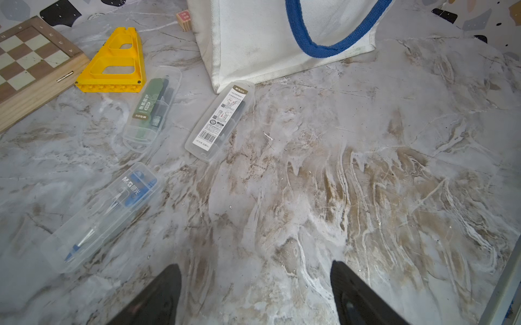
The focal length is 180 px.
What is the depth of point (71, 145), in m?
0.248
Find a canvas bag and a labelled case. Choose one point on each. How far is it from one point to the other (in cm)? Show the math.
Canvas bag: at (261, 39), depth ≈ 24.5 cm
Labelled case: at (96, 224), depth ≈ 20.2 cm
Offset across the image ≈ 28.5 cm
Depth offset = 24.5 − 20.2 = 4.3 cm
Total distance = √(offset across the image² + depth offset²) = √(28.5² + 4.3²) = 28.8 cm
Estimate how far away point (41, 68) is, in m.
0.257
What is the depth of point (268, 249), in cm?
21.1
